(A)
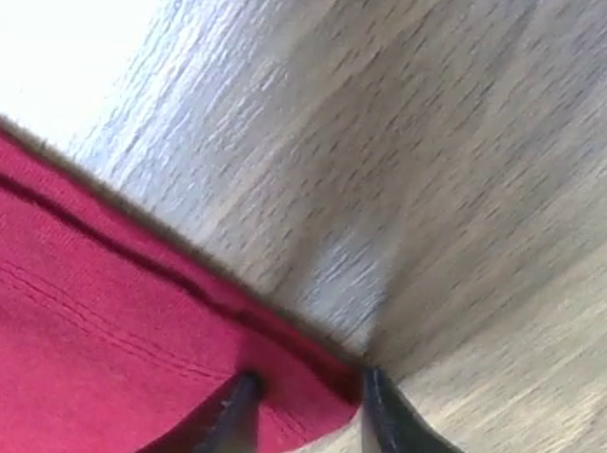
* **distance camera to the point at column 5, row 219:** 5.0 inches
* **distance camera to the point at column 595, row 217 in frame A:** 4.6 inches
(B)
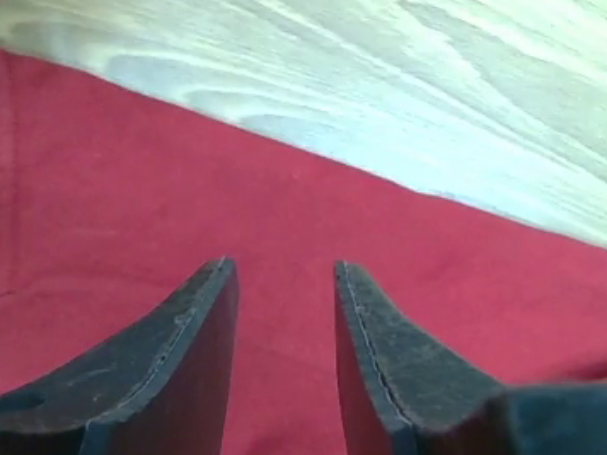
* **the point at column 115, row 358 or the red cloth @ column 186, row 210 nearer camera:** the point at column 115, row 358
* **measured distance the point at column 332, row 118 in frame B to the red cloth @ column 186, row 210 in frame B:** 2.9 inches
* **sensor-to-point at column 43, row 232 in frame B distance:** 9.6 inches
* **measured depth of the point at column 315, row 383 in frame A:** 5.8 inches
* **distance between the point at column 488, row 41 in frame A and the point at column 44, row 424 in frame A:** 5.3 inches
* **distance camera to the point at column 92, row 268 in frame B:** 9.9 inches
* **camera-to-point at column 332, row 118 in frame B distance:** 11.2 inches
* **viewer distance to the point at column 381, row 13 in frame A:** 3.9 inches
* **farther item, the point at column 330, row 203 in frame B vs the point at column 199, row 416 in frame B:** the point at column 330, row 203 in frame B
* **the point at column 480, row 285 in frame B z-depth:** 12.2 inches
